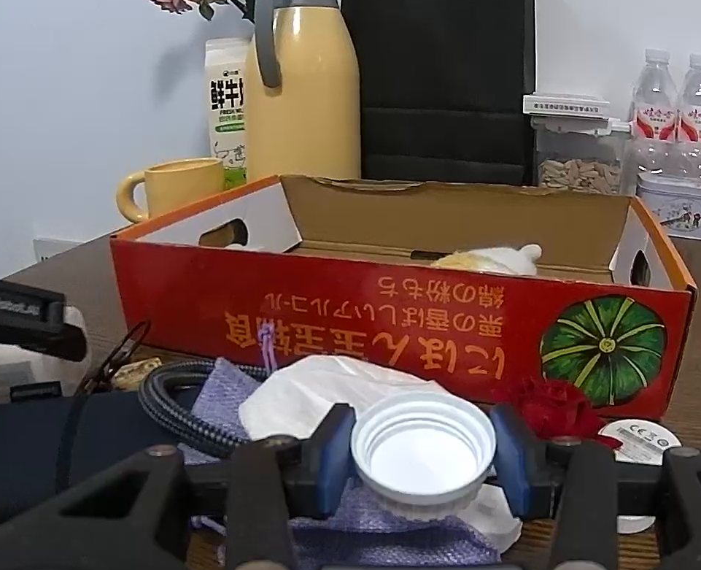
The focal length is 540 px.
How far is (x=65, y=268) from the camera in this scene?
509 millimetres

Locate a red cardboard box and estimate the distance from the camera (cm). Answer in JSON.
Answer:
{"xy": [394, 324], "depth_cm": 25.9}

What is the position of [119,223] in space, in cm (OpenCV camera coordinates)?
(-50.9, -13.2, 111.3)

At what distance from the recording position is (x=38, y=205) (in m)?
1.239

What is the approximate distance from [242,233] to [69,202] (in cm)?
95.1

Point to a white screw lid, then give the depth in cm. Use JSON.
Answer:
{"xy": [421, 448], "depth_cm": 12.3}

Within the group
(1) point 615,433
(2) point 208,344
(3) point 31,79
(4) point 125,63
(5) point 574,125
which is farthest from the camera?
(3) point 31,79

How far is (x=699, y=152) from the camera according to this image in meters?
0.564

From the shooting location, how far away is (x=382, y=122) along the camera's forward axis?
0.679 meters

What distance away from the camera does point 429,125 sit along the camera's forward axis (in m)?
0.650

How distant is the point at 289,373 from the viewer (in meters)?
0.217

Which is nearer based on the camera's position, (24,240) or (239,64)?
(239,64)

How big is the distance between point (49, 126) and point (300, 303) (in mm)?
1183

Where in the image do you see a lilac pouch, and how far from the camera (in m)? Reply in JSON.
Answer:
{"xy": [226, 390], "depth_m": 0.214}

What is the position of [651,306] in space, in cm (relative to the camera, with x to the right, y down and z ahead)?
(13.0, 0.9, 21.0)

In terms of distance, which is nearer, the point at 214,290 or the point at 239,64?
the point at 214,290

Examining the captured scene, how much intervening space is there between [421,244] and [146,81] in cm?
76.6

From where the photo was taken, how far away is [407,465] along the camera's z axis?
12.0cm

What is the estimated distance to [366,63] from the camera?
0.671 metres

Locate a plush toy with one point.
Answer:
(496, 258)

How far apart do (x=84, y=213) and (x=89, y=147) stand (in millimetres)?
161
